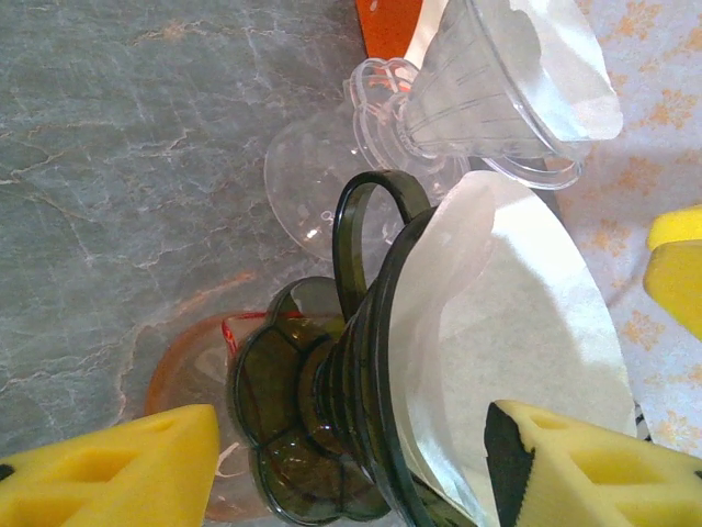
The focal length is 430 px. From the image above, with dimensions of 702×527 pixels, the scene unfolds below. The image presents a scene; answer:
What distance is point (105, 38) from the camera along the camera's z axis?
24.9cm

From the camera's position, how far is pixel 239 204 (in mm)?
276

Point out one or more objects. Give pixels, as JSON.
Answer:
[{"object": "clear dripper", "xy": [483, 104]}, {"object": "green handle", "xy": [357, 236]}]

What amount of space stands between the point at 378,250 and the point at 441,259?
0.244 metres

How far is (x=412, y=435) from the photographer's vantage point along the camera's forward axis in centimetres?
9.0

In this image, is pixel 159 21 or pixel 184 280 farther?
pixel 159 21

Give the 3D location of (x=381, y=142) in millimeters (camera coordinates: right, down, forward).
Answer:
(18, -63, 223)

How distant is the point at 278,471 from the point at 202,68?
0.841 feet

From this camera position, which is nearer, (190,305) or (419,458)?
(419,458)

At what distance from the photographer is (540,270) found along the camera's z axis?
0.135m

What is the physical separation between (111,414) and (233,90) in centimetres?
21.7

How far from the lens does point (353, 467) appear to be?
0.548 feet

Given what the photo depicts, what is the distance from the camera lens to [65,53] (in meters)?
0.231

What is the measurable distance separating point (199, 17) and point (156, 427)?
30.5 centimetres

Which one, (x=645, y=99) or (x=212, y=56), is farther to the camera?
(x=645, y=99)

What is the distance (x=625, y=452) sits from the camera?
0.069 m

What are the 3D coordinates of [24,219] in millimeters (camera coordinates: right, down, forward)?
(-149, -21, 198)

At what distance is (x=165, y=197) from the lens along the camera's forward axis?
245mm
